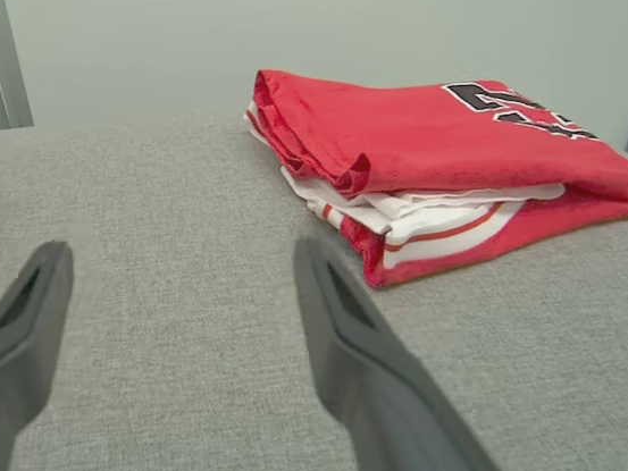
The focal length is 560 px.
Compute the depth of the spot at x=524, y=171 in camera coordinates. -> 12.8 in
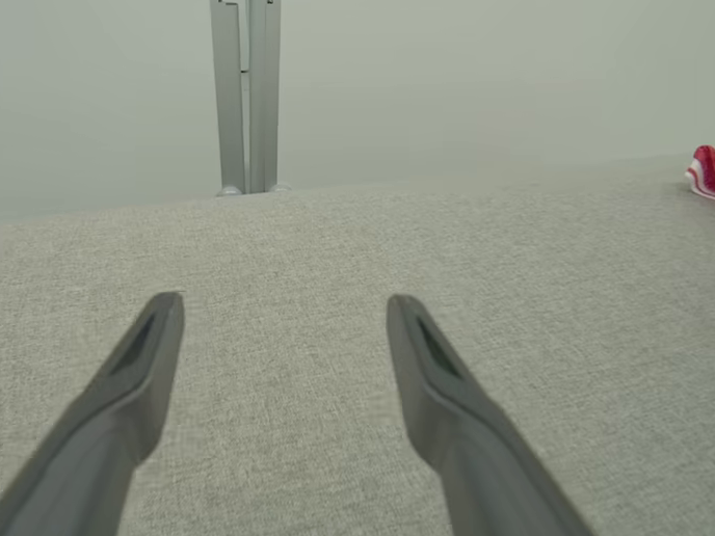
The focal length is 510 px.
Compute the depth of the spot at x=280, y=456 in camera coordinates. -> 7.1 in
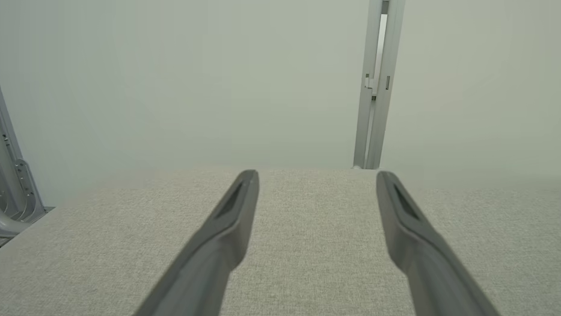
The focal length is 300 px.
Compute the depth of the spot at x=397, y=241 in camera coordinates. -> 3.2 in
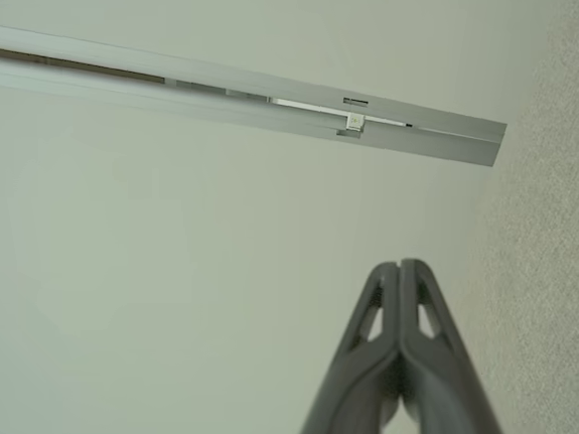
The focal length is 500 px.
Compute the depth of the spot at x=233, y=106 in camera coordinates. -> 29.9 in
